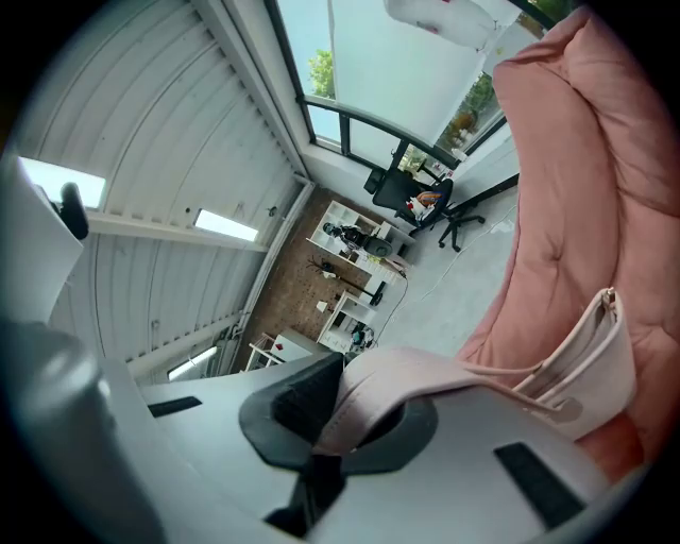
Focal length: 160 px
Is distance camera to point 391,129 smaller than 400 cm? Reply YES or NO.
YES
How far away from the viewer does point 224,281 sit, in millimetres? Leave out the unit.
3284
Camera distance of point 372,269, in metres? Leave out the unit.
3.779
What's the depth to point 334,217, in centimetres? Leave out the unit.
401.8
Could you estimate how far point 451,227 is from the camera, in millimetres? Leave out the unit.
1876
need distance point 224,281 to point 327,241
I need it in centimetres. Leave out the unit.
265.6
